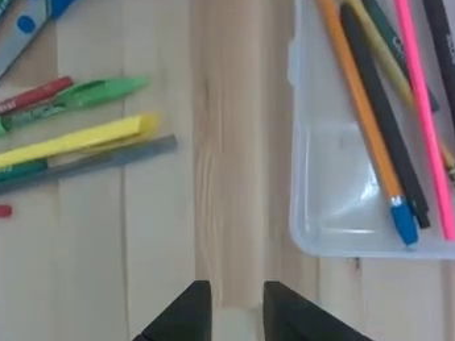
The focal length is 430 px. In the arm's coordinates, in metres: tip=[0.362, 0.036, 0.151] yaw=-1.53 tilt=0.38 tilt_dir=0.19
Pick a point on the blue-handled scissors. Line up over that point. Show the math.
Blue-handled scissors: at (50, 11)
Spot straight below the gripper: (227, 258)
Error right in the picture ≈ -0.114 m
Error up in the picture ≈ 0.158 m
Picture right, in the arm's axes = (cos(yaw), sin(yaw)) = (cos(-1.53), sin(-1.53)) = (0.041, -0.999)
Picture up, in the arm's axes = (-sin(yaw), cos(yaw)) = (0.999, 0.041)
Move = error right × picture right + error up × picture up = -0.114 × (0.041, -0.999) + 0.158 × (0.999, 0.041) = (0.153, 0.120) m
Target = tip + move = (0.362, 0.036) + (0.153, 0.120) = (0.515, 0.156) m
Length of the move = √(0.153² + 0.120²) = 0.194 m
Lined up to begin with (within 0.02 m)? 0.194 ≥ 0.02, so no
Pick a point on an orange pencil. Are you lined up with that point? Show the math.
Orange pencil: at (336, 45)
Spot straight below the gripper: (227, 258)
Error right in the picture ≈ 0.066 m
Error up in the picture ≈ 0.132 m
Picture right, in the arm's axes = (cos(yaw), sin(yaw)) = (cos(-1.53), sin(-1.53)) = (0.041, -0.999)
Picture up, in the arm's axes = (-sin(yaw), cos(yaw)) = (0.999, 0.041)
Move = error right × picture right + error up × picture up = 0.066 × (0.041, -0.999) + 0.132 × (0.999, 0.041) = (0.135, -0.061) m
Target = tip + move = (0.362, 0.036) + (0.135, -0.061) = (0.497, -0.025) m
Length of the move = √(0.135² + (-0.061)²) = 0.148 m
Lined up (within 0.02 m)? 0.148 ≥ 0.02, so no
